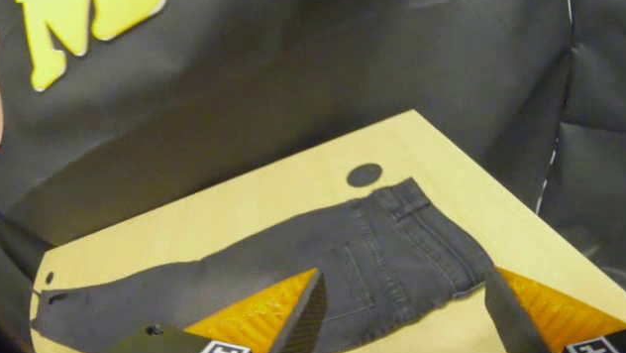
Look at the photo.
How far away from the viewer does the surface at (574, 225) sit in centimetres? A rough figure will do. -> 73
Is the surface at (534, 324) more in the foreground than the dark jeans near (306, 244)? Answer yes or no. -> yes
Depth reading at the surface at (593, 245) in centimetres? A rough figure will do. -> 69
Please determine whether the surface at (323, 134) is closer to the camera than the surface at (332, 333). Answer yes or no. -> no
